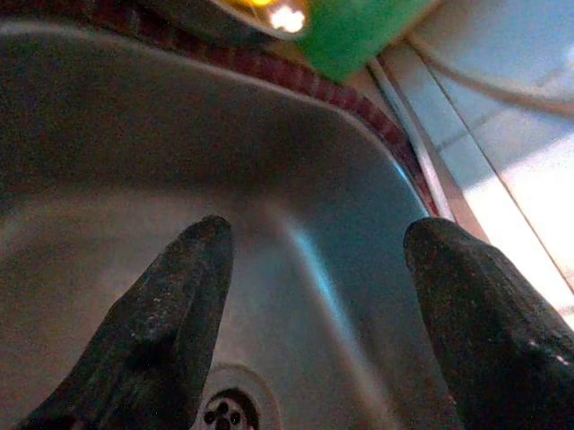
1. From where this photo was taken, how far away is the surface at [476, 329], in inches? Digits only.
2.6
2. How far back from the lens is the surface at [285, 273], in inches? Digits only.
14.6
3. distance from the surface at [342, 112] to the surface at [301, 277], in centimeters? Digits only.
17.1
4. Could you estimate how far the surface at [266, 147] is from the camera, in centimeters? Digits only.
30.9
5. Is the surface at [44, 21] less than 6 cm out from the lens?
No.
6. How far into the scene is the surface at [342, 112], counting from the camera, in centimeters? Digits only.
30.5
